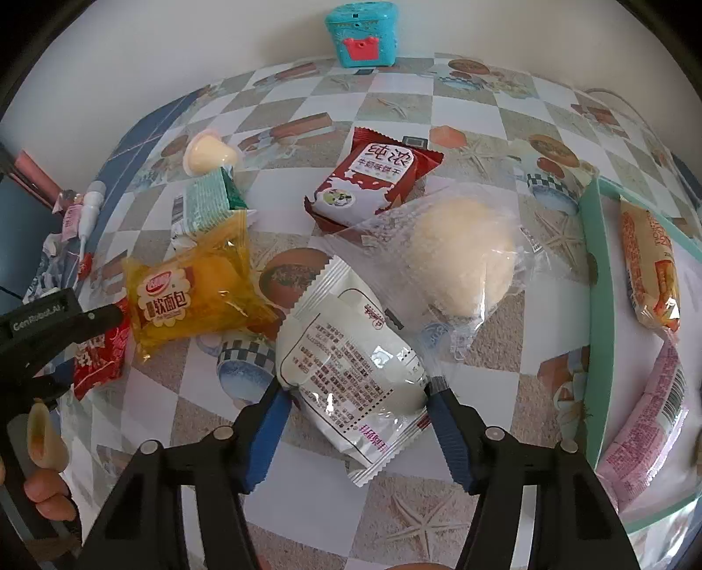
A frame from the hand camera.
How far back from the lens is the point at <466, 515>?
Depth: 10.2 centimeters.
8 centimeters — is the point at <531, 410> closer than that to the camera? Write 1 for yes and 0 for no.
0
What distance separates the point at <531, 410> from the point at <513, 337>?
Looks like 4.1 centimeters.
